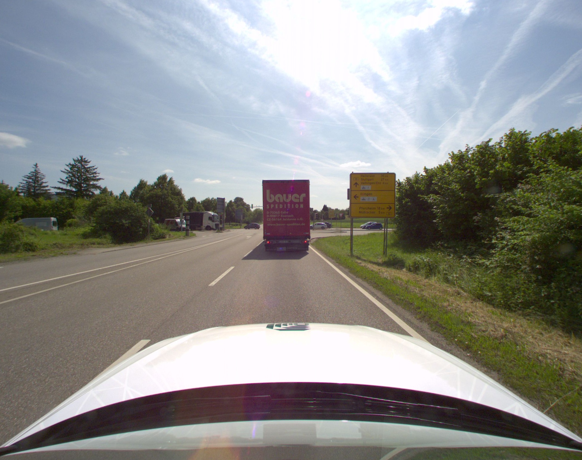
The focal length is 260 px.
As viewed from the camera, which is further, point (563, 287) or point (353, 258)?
point (353, 258)

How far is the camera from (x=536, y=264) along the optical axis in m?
5.67

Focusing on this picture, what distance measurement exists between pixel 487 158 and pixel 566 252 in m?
6.73

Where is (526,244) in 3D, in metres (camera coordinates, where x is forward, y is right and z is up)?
(6.05, 5.30, -0.32)

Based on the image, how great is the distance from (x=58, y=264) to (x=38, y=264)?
765 mm

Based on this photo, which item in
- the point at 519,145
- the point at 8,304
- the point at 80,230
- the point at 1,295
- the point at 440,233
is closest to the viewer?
the point at 8,304

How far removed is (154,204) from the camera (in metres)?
42.0

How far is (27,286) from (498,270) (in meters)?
11.6

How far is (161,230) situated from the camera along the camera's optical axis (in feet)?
108

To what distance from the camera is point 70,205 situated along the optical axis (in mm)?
43576

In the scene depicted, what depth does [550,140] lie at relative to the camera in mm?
9653

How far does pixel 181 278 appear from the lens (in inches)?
294

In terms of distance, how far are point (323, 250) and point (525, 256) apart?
30.3 feet

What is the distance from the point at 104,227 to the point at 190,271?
22.6 m

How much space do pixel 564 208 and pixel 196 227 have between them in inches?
2170

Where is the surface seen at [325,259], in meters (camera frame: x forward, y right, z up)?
(11.27, 1.44, -1.24)

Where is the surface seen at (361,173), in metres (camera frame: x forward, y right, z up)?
(14.83, 3.94, 3.16)

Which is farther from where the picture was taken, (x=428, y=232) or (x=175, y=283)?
(x=428, y=232)

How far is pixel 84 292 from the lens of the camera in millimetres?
5865

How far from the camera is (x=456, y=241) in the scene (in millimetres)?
12662

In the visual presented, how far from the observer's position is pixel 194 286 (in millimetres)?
6503

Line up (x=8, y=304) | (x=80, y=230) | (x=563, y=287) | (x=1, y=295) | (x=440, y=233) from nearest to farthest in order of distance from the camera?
(x=8, y=304) < (x=563, y=287) < (x=1, y=295) < (x=440, y=233) < (x=80, y=230)

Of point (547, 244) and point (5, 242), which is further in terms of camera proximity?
point (5, 242)
